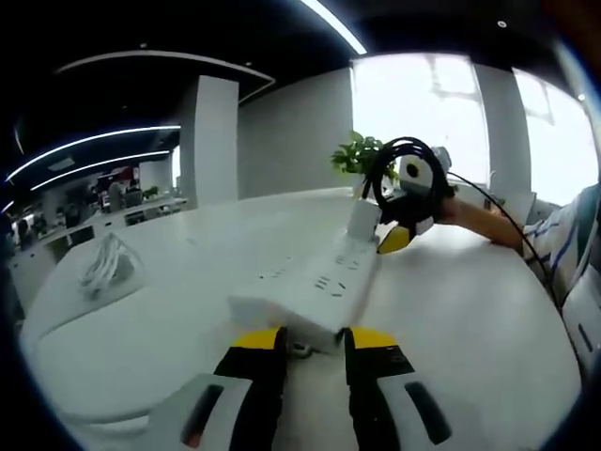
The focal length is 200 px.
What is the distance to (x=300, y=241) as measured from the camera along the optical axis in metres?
0.342

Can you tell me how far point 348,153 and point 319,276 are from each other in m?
1.006

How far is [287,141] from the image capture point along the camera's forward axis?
269.2cm

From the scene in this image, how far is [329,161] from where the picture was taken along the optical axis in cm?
248.1

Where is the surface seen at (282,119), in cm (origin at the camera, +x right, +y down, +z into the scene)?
(-41.8, -173.0, 264.6)

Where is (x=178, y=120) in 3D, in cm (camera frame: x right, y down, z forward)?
(-226.1, -194.3, 244.5)

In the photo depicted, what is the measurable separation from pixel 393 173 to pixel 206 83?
295.0 centimetres

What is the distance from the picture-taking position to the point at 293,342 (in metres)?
0.110

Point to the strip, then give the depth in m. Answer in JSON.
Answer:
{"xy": [315, 287], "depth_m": 0.133}

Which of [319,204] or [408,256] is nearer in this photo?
[408,256]

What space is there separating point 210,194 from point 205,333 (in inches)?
112.39

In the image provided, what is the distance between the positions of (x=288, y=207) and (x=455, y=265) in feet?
1.938

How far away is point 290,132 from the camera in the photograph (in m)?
2.632

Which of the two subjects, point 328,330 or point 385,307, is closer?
point 328,330

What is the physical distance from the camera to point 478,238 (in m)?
0.307

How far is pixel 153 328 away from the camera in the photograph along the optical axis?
0.112m

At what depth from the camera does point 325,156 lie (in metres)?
2.488

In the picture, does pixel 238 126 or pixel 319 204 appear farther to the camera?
pixel 238 126

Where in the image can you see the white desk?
(470, 319)
